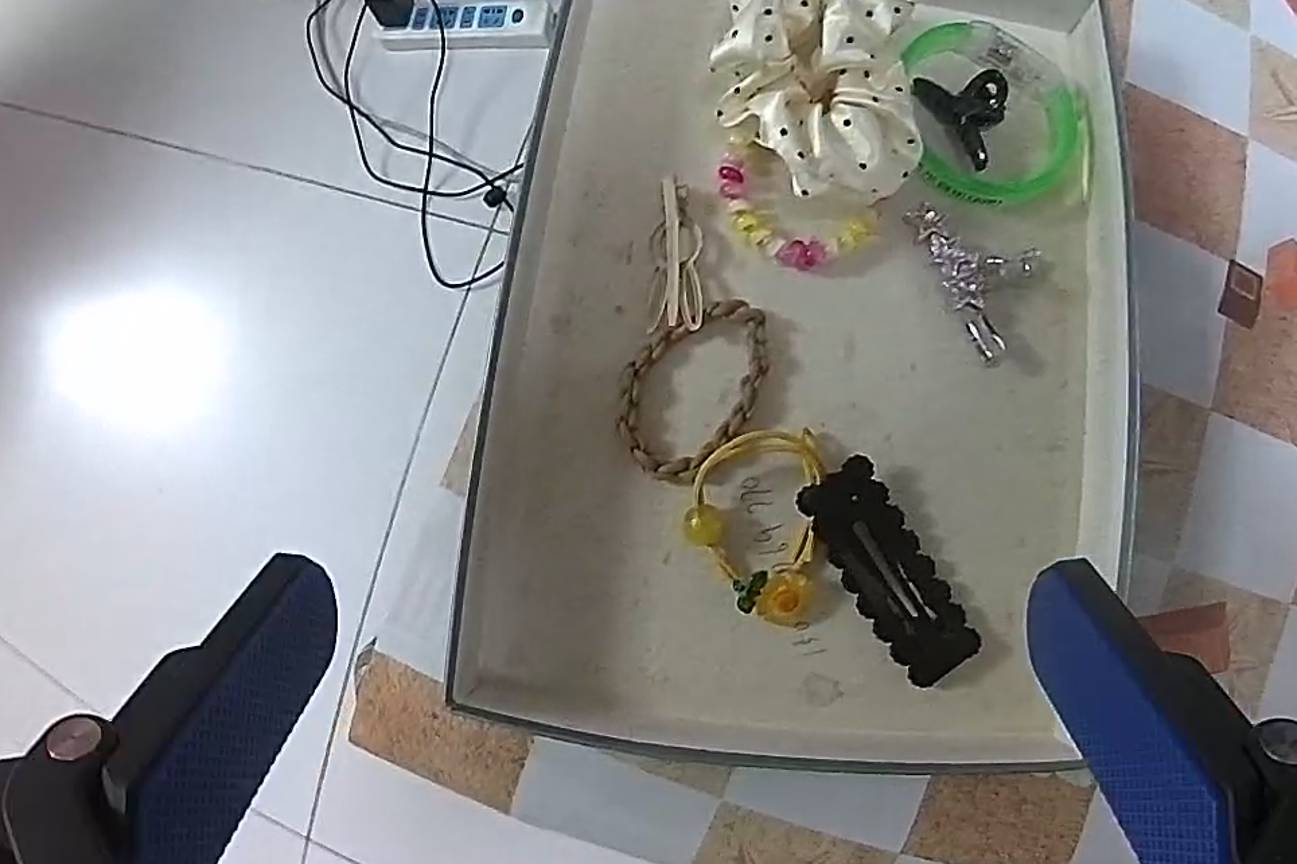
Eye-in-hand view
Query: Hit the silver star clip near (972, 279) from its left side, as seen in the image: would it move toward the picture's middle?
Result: no
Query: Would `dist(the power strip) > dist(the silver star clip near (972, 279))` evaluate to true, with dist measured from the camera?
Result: yes
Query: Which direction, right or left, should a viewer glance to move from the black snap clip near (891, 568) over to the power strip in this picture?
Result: left
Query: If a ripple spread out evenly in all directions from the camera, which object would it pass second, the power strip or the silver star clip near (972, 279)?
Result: the power strip
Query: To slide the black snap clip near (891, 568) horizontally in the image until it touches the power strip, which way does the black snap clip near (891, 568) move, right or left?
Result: left
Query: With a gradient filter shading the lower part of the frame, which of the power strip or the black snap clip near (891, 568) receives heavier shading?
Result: the black snap clip
